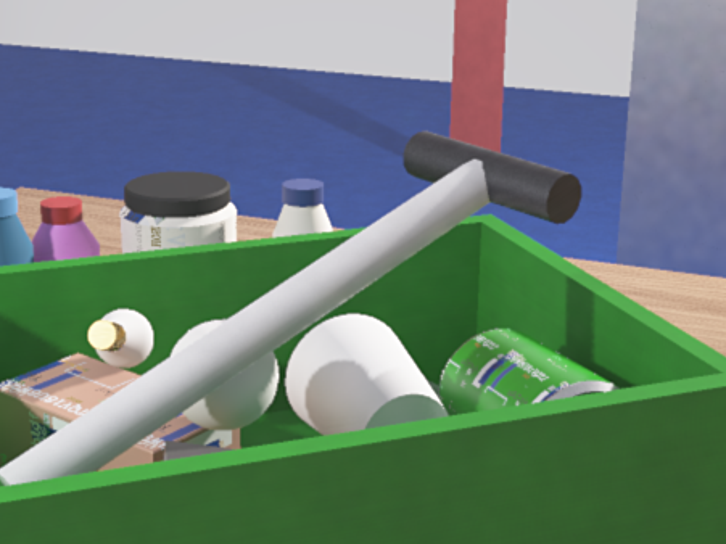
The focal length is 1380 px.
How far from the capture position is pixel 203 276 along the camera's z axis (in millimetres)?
868

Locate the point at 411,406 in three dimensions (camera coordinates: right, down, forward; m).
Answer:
(0.026, 0.071, 0.735)

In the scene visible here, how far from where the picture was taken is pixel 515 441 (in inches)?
25.19

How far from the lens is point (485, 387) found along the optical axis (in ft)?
2.49

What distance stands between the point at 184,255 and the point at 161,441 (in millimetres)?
190

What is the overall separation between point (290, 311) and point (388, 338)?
13.2 centimetres

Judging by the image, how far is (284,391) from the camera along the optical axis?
915 millimetres

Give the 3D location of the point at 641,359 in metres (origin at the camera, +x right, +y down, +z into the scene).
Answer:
(0.152, 0.048, 0.761)

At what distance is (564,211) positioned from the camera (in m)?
0.72

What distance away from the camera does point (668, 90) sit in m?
2.11

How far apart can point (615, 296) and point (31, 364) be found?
354mm

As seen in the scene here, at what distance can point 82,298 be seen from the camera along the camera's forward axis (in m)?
0.84

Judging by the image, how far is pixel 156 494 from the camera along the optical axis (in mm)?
580

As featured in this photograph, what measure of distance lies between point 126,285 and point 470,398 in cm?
23.0
